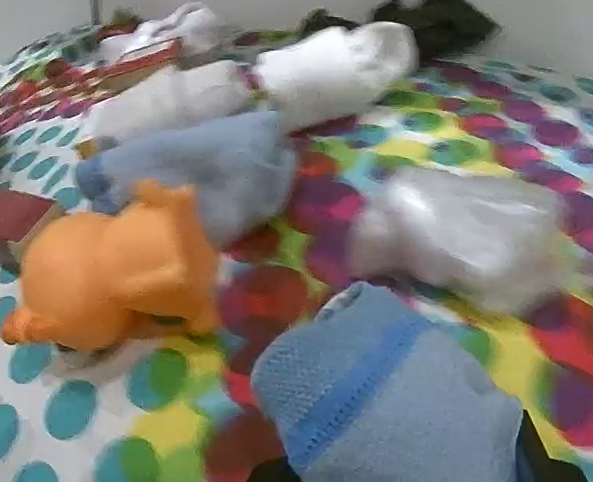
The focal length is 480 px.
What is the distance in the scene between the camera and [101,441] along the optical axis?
0.142m

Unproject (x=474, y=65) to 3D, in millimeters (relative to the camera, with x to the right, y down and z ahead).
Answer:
(117, -126, 301)

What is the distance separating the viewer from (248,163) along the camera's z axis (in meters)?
0.178

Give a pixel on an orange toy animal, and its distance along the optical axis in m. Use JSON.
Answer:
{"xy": [114, 277], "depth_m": 0.147}

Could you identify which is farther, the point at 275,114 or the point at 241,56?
the point at 241,56

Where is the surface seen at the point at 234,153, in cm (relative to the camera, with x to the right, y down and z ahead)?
(-2.4, -3.3, 17.8)

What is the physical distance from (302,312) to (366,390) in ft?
0.272

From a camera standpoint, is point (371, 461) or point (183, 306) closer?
point (371, 461)

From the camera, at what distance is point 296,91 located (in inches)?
9.18

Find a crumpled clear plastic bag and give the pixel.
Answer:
(463, 239)

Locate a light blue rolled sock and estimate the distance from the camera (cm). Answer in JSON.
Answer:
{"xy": [393, 425], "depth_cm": 8.1}

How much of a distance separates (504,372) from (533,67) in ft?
0.833

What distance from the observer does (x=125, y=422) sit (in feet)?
0.478

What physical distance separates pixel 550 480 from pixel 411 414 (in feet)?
0.100

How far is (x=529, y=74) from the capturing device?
285 millimetres

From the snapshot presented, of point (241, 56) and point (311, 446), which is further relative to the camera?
point (241, 56)

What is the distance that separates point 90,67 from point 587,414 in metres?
0.501

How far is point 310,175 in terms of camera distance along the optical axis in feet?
0.746

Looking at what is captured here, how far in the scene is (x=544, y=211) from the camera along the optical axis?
12.1 cm

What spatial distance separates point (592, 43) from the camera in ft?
0.870
